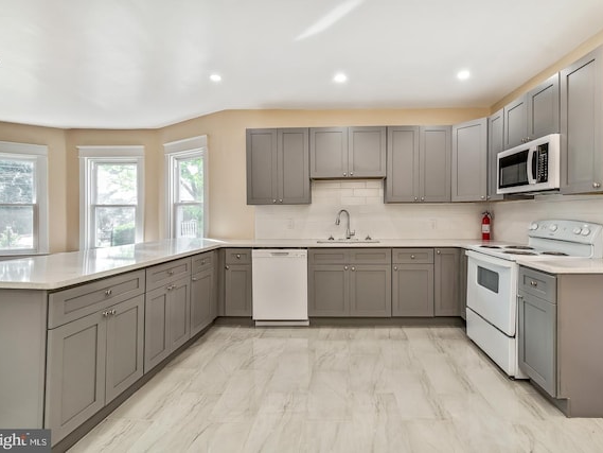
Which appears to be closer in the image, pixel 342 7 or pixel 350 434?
pixel 350 434

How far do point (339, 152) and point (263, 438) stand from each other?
9.91 feet

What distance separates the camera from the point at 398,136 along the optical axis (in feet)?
13.2

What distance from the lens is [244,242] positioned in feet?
13.2

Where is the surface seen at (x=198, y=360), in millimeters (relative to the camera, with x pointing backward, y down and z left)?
(-2985, 1118, 856)

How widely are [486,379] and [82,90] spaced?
4601 mm

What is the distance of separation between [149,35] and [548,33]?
297 cm

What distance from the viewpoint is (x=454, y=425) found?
1959mm

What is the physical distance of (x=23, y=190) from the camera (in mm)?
5033

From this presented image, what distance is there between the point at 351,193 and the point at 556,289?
101 inches

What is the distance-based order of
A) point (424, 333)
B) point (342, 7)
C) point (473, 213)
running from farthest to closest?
point (473, 213) → point (424, 333) → point (342, 7)

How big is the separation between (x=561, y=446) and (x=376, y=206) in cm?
294

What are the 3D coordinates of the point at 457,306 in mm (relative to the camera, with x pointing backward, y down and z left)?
(-3683, 848, -1667)

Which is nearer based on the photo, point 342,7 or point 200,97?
point 342,7

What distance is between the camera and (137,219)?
509cm

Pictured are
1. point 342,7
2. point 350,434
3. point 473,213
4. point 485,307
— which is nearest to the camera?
point 350,434

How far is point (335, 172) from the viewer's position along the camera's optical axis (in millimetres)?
4072

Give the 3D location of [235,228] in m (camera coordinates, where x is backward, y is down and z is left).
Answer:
(-4.50, 0.03, 0.83)

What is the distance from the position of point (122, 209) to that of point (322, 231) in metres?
2.97

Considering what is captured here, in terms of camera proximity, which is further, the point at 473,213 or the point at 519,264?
the point at 473,213

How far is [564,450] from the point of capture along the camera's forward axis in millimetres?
1731

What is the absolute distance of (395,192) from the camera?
13.3ft

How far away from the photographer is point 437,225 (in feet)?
14.1
